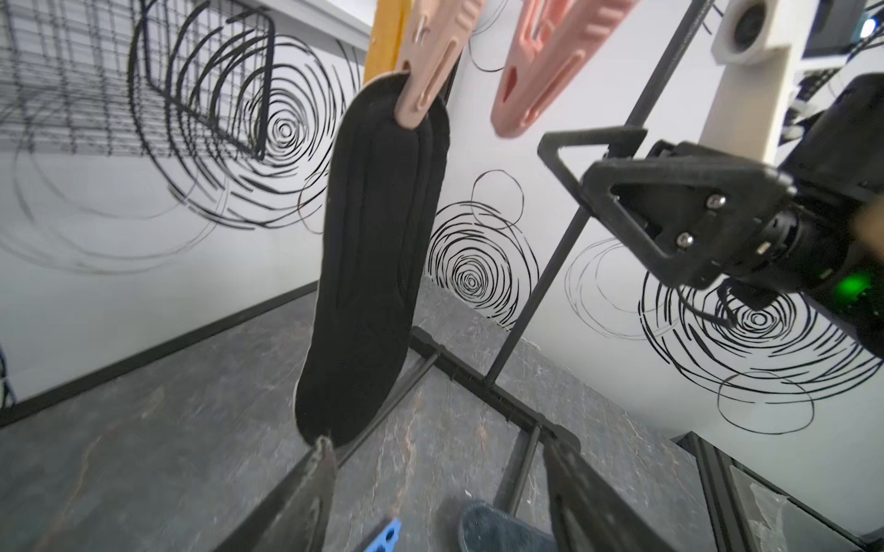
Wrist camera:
Relative to the gripper, the black insole is on the left.
The approach depth from the fingertips to the black insole is about 10 centimetres.
